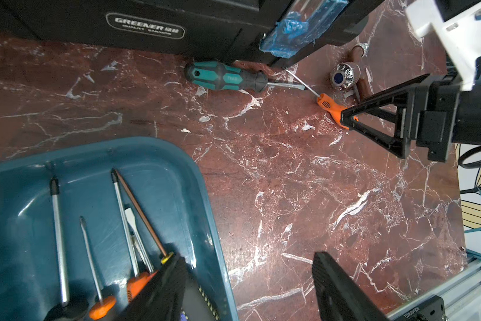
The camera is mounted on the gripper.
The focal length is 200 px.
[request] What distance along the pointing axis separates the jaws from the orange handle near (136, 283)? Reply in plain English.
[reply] 48 mm more.
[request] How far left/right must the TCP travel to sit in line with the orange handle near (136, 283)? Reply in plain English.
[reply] Probably 104 mm left.
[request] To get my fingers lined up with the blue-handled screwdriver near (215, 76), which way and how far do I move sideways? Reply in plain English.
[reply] From here, 37 mm left.
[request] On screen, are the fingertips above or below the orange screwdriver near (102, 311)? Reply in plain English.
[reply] The fingertips appear above the orange screwdriver near (102, 311) in the photo.
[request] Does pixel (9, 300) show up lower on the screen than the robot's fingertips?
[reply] Yes.
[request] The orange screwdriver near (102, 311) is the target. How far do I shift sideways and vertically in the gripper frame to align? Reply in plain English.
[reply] Go 127 mm left and 108 mm down.
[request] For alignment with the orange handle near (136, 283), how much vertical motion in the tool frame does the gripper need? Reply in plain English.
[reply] You need 98 mm down.
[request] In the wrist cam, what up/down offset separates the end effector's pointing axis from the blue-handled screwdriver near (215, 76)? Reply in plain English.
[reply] Approximately 55 mm up.
